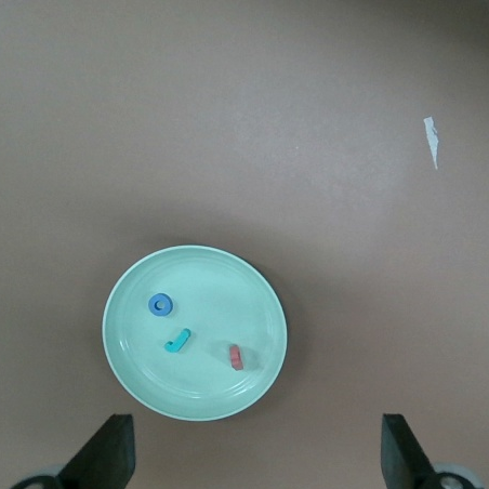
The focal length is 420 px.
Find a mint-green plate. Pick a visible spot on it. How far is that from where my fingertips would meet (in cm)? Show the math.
Where the fingertips would meet: pixel (259, 422), depth ~ 16.4 cm
Mint-green plate: pixel (228, 307), depth ~ 46.8 cm
Forward = object depth - fingertip depth = 46.8 - 16.4 = 30.4 cm
Right of the fingertips ~ -5.3 cm
Down from the fingertips ~ -1.4 cm
Distance = sqrt(forward**2 + right**2 + down**2) = sqrt(30.4**2 + (-5.3)**2 + (-1.4)**2) = 30.9 cm
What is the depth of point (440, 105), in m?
0.437
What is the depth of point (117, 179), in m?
0.448
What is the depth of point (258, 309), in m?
0.468
